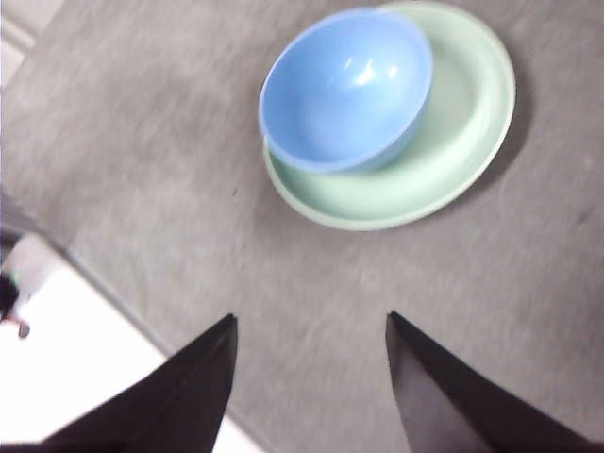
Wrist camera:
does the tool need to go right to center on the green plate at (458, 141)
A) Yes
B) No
A)
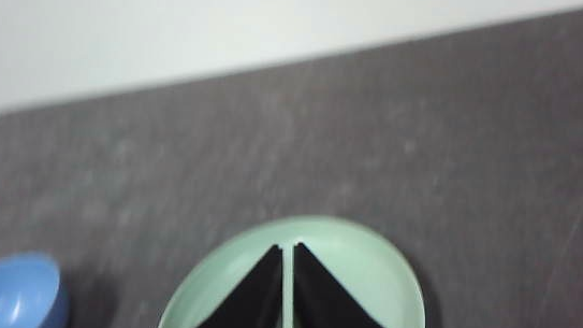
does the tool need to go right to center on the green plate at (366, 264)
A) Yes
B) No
A)
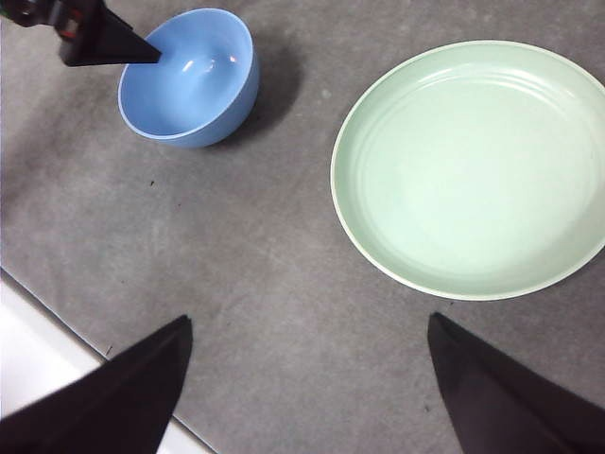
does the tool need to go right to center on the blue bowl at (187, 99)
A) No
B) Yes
A)
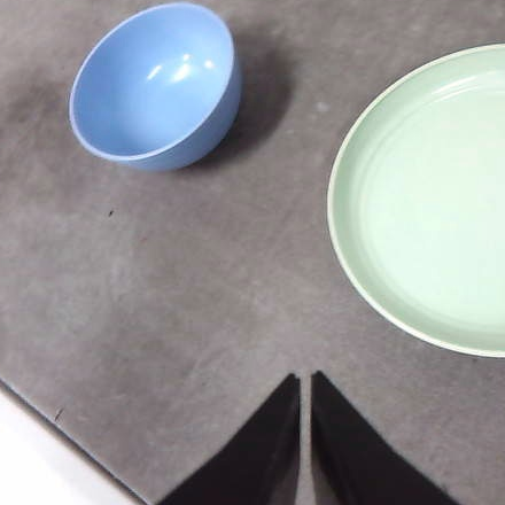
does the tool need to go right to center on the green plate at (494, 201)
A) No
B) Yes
B)
